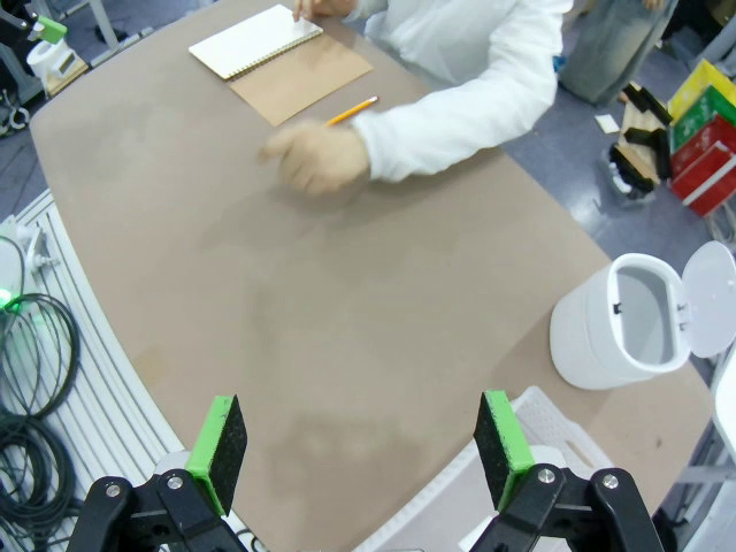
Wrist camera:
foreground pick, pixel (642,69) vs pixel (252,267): Pixel (252,267)
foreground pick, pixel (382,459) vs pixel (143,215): Pixel (382,459)
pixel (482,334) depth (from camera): 498 mm
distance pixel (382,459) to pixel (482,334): 192 mm
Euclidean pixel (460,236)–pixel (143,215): 436 mm
